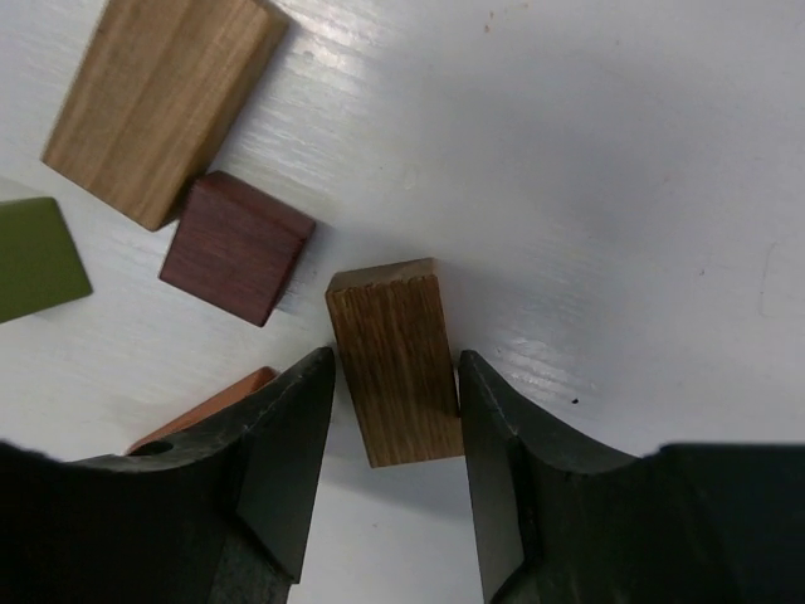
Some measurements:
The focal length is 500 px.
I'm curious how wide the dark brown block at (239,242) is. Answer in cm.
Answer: Approximately 2.9 centimeters.
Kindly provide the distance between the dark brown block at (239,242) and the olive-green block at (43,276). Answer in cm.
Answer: Approximately 6.0 centimeters.
